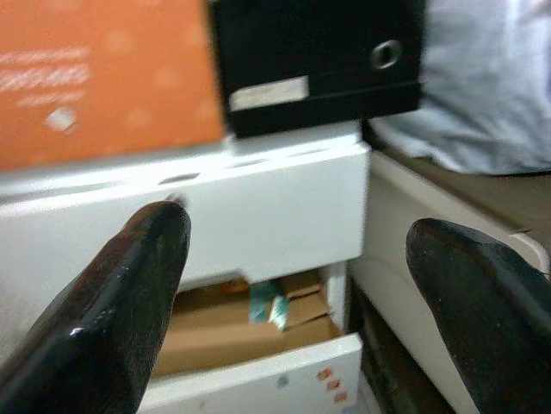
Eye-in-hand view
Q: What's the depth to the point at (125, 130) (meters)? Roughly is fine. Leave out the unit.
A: 0.34
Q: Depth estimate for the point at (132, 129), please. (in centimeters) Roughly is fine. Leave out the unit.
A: 34
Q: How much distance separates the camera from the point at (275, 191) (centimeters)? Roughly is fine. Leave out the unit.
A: 38
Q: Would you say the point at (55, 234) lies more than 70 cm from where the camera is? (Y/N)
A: N
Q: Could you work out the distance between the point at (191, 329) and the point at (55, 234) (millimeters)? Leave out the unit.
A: 247
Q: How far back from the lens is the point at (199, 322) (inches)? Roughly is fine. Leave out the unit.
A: 21
